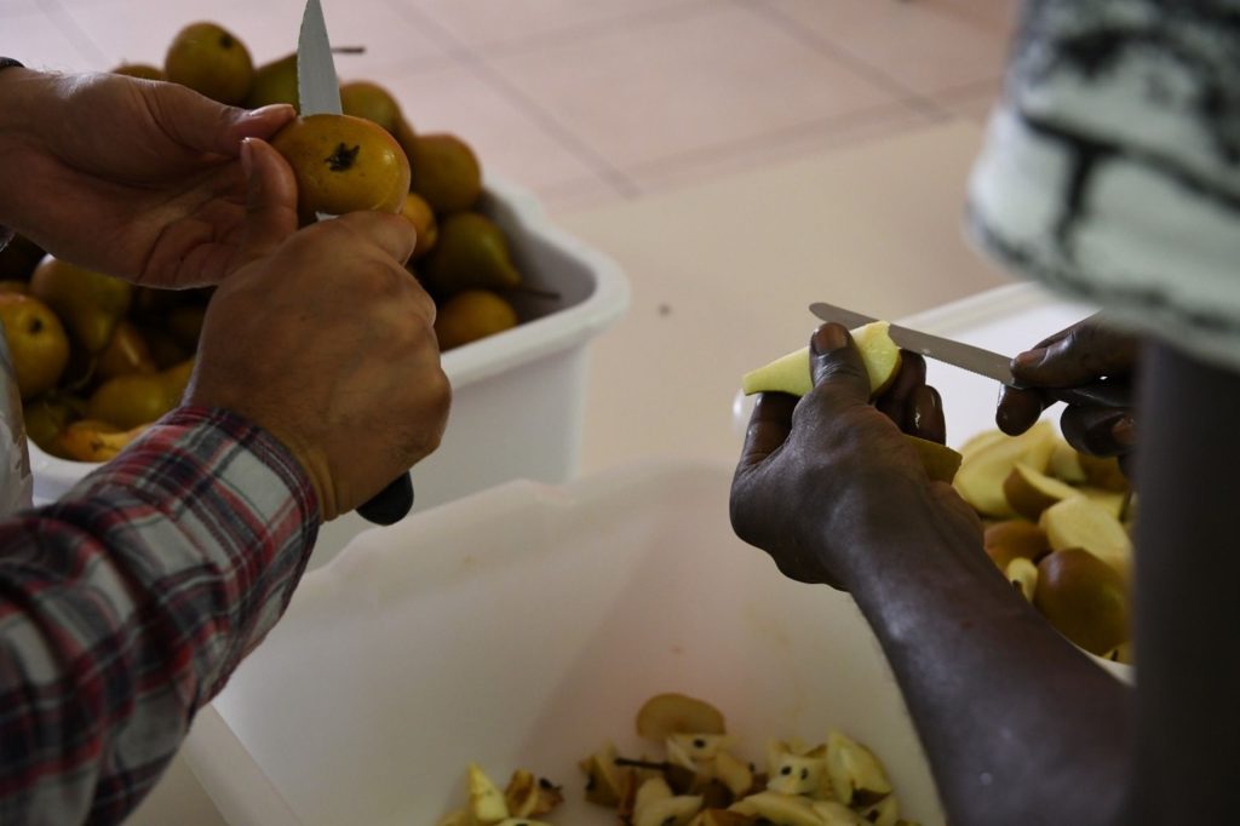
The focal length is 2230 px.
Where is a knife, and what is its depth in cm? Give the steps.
Position in the image: (981, 361)
Opposite edges: (810, 309), (1130, 406)
Size in pixels = √((1130 − 810)² + (406 − 309)²) = 334 px
Physical size ≈ 17.8 cm
Distance from the camera = focal length × physical size ÷ size in pixels = 2230 × 17.8 ÷ 334 = 118.8 cm
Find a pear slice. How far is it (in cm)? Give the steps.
Position in the image: (799, 365)
Opposite edges: (740, 384), (899, 350)
Size in pixels = √((899 − 740)² + (384 − 350)²) = 163 px
Physical size ≈ 8.6 cm
Distance from the camera = focal length × physical size ÷ size in pixels = 2230 × 8.6 ÷ 163 = 117.7 cm
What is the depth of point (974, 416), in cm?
149.4
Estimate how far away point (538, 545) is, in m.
1.348
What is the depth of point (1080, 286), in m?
0.740
